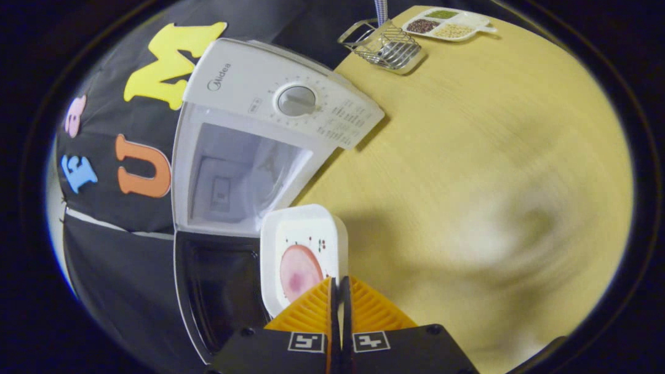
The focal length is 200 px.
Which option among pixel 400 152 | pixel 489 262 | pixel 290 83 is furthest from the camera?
pixel 400 152

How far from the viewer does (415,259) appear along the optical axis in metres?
0.19

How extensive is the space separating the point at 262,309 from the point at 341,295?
33.0 centimetres

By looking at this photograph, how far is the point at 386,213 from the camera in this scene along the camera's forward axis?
0.24 m

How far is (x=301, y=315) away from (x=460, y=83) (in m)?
0.30

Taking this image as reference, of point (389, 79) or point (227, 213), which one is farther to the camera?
point (227, 213)

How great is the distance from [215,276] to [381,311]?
1.258 feet

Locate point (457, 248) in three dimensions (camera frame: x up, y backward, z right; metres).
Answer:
(-0.067, -0.157, 0.125)

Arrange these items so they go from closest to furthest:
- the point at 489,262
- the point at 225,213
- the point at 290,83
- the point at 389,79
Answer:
the point at 489,262 → the point at 290,83 → the point at 389,79 → the point at 225,213

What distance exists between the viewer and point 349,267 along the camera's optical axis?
10.32 inches

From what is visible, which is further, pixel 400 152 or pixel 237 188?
pixel 237 188

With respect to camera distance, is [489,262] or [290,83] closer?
[489,262]

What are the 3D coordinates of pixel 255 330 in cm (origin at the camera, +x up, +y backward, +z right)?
(-7.0, -5.9, -3.4)

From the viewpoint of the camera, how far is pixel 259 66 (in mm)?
145

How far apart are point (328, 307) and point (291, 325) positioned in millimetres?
28

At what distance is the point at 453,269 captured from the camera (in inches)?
6.03

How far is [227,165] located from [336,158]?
1.277 feet

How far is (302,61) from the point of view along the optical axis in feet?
0.60

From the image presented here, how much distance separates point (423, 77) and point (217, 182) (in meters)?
0.56

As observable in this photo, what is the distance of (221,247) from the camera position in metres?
0.36

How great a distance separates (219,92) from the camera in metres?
0.15

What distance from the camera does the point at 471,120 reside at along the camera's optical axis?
166mm

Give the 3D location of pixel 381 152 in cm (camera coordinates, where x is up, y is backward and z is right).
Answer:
(5.5, -26.3, 6.7)
